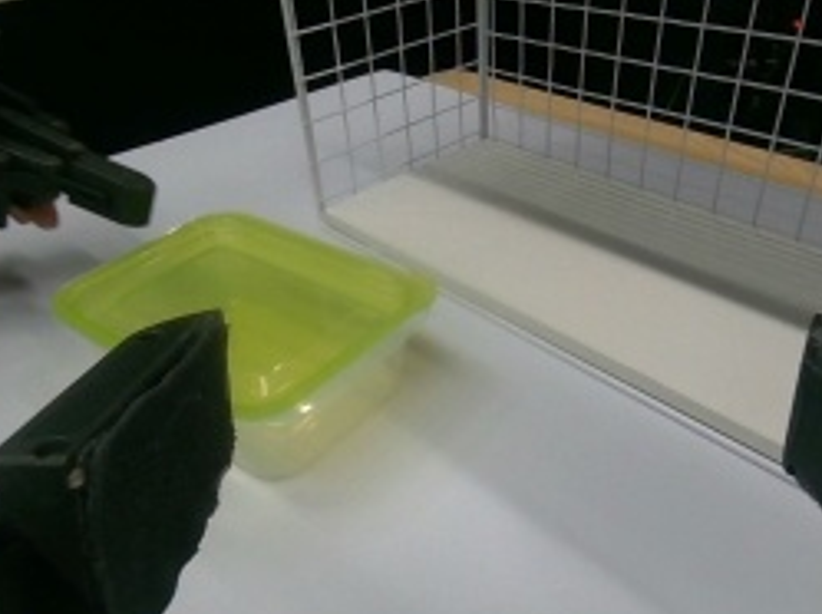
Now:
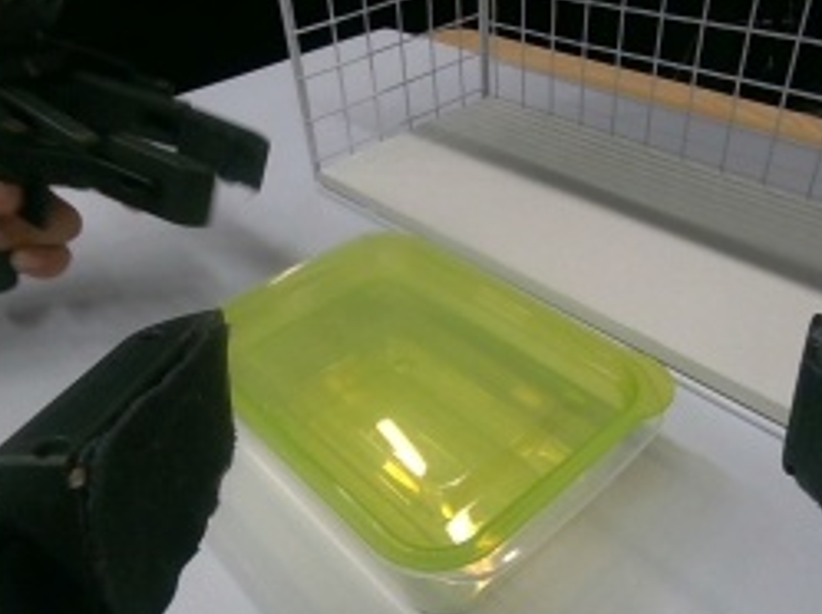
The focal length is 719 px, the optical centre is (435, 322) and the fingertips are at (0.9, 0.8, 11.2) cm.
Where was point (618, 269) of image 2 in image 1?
[617, 308]
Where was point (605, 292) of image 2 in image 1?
[604, 331]
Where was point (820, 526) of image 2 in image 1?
[818, 528]
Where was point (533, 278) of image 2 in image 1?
[534, 317]
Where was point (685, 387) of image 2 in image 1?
[680, 424]
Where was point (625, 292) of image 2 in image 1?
[623, 331]
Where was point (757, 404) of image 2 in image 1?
[751, 440]
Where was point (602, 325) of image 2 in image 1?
[602, 364]
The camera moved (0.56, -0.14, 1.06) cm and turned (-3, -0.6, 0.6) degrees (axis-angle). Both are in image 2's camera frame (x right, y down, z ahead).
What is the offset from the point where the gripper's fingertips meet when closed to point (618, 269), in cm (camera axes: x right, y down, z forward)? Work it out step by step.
Match in image 1: (617, 308)
Lens distortion: small
Corrected for the turn = (617, 308) rotated by (3, 0.6, -0.6) degrees = (625, 268)
Disparity in x = 625 - 618 = 7 px, too small to triangulate
Estimated depth ≈ 34.3 cm
Right of the camera = (x - centre x) * depth / focal length = (618 - 435) * 34.3 / 719 = 8.7 cm
Down from the camera = (y - centre y) * depth / focal length = (269 - 322) * 34.3 / 719 = -2.5 cm
Offset = (right, down, depth) - fingertips = (8.7, -2.5, 34.3) - (0.9, 0.8, 11.2) = (7.8, -3.3, 23.1) cm
Between the fingers? no
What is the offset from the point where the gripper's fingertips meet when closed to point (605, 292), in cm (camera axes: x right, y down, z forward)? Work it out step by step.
Match in image 1: (604, 331)
Lens distortion: small
Corrected for the turn = (604, 331) rotated by (3, 0.6, -0.6) degrees = (612, 291)
Disparity in x = 612 - 605 = 7 px, too small to triangulate
Estimated depth ≈ 32.8 cm
Right of the camera = (x - centre x) * depth / focal length = (605 - 435) * 32.8 / 719 = 7.8 cm
Down from the camera = (y - centre y) * depth / focal length = (292 - 322) * 32.8 / 719 = -1.4 cm
Offset = (right, down, depth) - fingertips = (7.8, -1.4, 32.8) - (0.9, 0.8, 11.2) = (6.9, -2.2, 21.6) cm
Between the fingers? no
